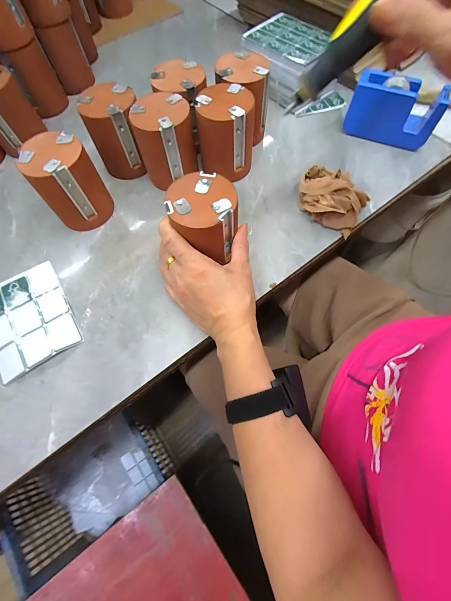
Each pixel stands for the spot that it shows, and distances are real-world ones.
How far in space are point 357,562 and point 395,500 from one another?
0.158 feet

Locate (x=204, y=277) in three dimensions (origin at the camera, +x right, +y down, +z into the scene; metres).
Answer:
(-0.022, -0.024, 0.296)

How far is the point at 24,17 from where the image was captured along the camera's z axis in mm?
423

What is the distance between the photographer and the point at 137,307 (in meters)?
0.36

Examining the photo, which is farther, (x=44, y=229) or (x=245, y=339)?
(x=44, y=229)

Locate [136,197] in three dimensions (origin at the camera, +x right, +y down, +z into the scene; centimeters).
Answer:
(-13.6, -15.7, 42.6)

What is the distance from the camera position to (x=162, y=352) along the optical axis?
1.095 feet

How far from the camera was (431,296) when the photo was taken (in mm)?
1075

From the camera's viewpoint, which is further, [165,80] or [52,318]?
[165,80]

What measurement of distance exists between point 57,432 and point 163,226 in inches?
9.84

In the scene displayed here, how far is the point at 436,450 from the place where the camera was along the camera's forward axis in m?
0.18

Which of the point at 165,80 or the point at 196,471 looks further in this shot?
the point at 196,471

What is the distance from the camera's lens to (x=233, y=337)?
28.5cm

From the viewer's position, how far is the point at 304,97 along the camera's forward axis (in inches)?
10.04

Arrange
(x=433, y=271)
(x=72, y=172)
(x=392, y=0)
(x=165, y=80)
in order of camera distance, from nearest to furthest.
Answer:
(x=392, y=0) < (x=72, y=172) < (x=165, y=80) < (x=433, y=271)

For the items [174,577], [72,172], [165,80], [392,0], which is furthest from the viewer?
[174,577]

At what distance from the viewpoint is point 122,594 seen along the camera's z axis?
1.439 feet

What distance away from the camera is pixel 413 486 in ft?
0.59

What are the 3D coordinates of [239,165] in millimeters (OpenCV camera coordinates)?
(22, -204, 420)

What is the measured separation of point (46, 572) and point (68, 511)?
16.4 centimetres

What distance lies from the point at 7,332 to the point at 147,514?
38.1cm

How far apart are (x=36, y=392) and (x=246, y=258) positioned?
0.936 ft

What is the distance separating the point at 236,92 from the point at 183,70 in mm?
92
